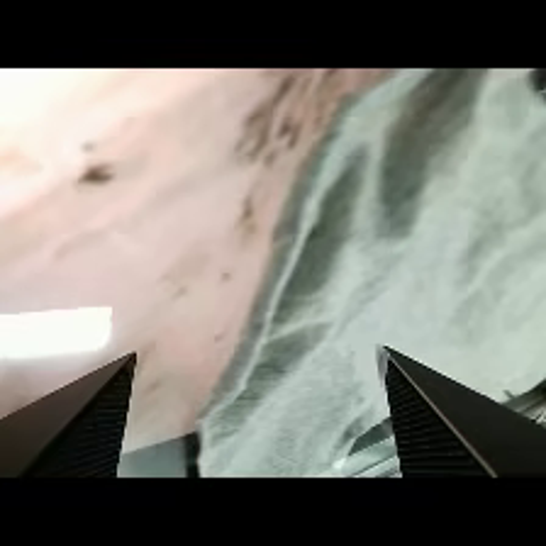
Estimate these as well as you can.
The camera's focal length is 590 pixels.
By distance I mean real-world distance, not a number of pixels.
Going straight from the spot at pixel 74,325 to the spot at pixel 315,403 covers 8.9 inches.
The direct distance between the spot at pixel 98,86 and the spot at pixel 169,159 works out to 1.5 inches.
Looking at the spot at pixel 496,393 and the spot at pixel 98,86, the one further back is the spot at pixel 496,393.
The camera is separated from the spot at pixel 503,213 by 16.1 inches.
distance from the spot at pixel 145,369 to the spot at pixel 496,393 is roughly 22.1 inches
